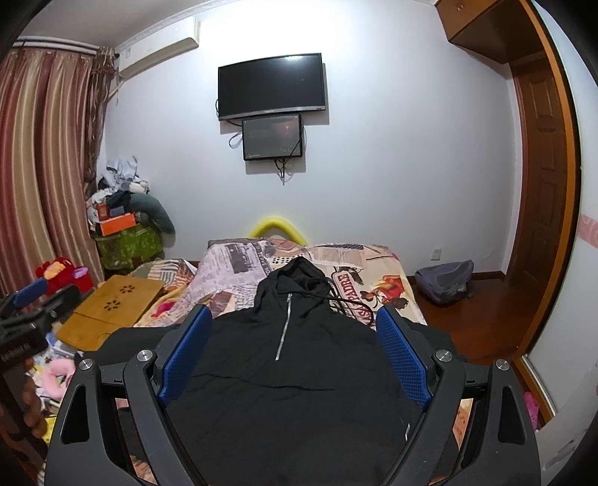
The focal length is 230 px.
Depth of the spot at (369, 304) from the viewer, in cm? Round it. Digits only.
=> 65
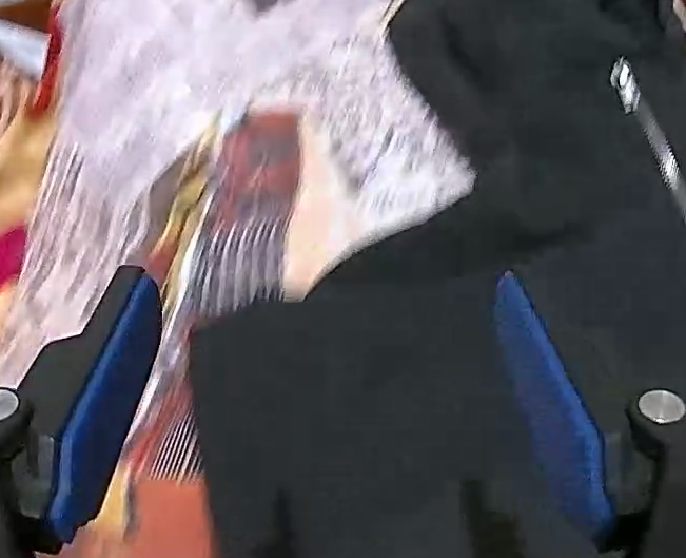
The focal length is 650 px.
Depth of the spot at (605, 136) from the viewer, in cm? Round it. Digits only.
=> 32
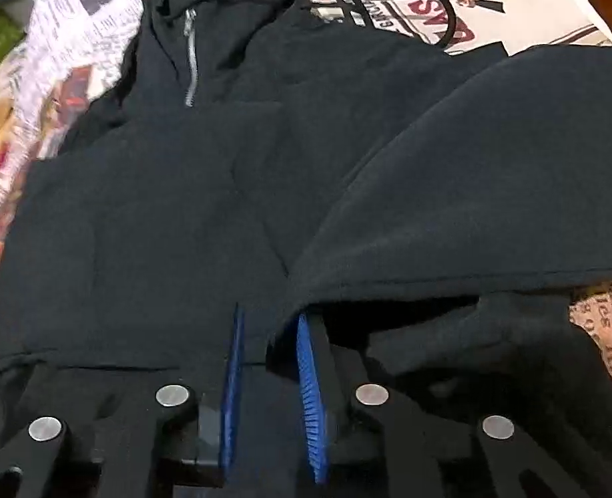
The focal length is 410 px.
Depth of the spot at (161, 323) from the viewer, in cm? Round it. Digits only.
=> 24
